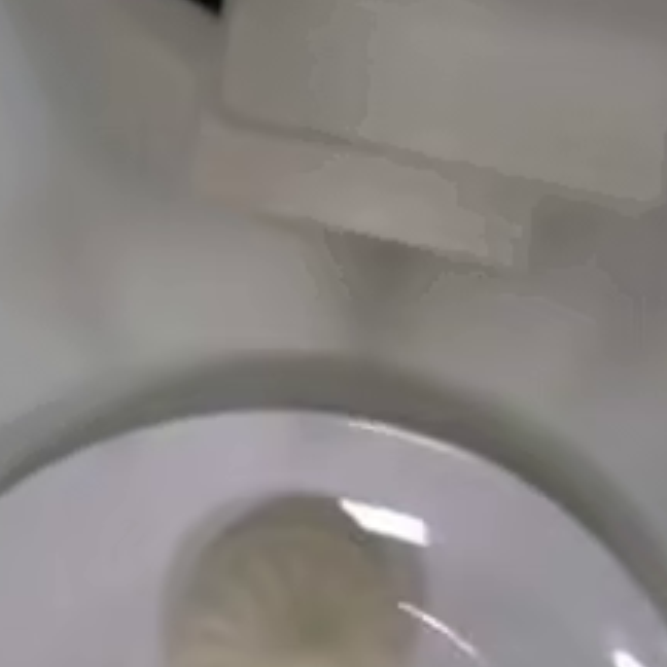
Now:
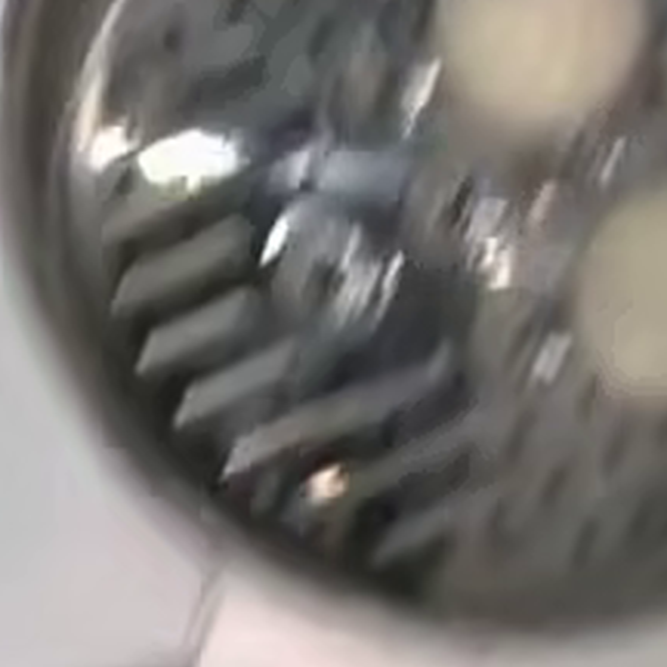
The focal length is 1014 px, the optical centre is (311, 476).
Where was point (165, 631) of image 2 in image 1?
[143, 333]
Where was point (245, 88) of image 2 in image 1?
out of view
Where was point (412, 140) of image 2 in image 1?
out of view
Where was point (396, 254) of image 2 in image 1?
out of view
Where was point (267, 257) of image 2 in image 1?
out of view
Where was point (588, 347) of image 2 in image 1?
out of view
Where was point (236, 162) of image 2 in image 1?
out of view
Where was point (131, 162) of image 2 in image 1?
out of view
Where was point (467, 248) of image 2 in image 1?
out of view
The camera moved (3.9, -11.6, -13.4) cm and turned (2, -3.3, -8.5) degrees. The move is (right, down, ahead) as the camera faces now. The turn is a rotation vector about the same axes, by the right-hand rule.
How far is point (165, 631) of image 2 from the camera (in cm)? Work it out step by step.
Same point in image 1: (143, 333)
Lens distortion: small
Without the rotation = (143, 333) rotated by (-2, 3.3, 8.5) degrees = (223, 351)
Shift in y = 351 - 631 = -280 px
Pixels from centre = 351 - 476 = -125 px
Depth = (focal length · move down - pixels from centre · move ahead) / shift = (1014 · (-11.6) - (-125) · (-13.4)) / (-280) = (-11762.4 - 1675) / (-280) = -13437.4 / (-280) = 48.0 cm
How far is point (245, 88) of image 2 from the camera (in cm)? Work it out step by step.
Same point in image 1: out of view, so can't triangulate
Depth ≈ 36.0 cm
